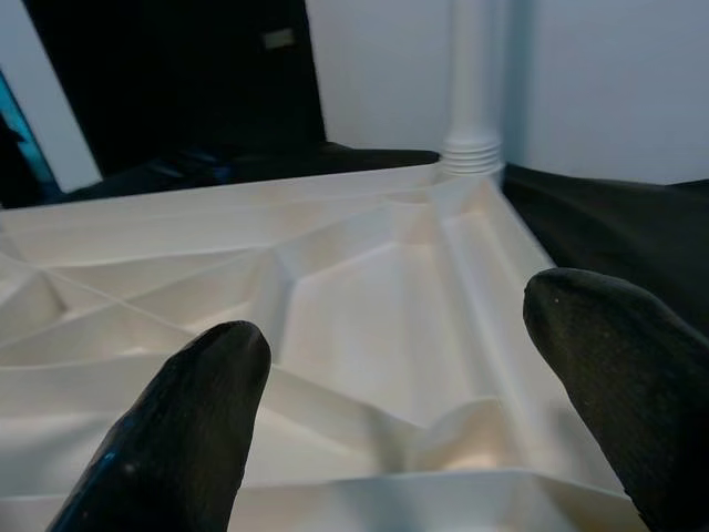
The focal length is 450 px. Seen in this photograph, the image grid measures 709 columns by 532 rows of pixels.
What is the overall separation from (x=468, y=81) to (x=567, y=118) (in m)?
0.103

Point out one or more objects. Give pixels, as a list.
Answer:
- underside [365,289]

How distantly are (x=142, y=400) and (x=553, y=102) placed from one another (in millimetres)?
461

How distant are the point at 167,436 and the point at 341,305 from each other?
250 mm

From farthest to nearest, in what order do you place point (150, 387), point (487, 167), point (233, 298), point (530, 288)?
point (487, 167) > point (233, 298) > point (530, 288) > point (150, 387)

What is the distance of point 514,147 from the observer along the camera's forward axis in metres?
0.466

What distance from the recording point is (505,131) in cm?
46.7

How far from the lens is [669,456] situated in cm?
6.3

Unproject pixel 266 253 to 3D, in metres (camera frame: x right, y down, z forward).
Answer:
(-0.071, -0.005, 0.356)

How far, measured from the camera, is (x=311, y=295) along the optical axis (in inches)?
12.98

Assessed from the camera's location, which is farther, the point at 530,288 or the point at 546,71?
the point at 546,71

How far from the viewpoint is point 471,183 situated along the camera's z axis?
43.8 cm

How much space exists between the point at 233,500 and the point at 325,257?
0.291 meters

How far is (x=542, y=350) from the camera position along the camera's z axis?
99mm

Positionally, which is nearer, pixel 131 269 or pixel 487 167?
pixel 131 269

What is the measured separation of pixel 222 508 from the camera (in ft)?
0.242

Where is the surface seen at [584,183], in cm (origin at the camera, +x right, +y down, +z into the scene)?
(23.4, -7.8, 45.7)

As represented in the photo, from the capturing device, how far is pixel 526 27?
0.427 meters
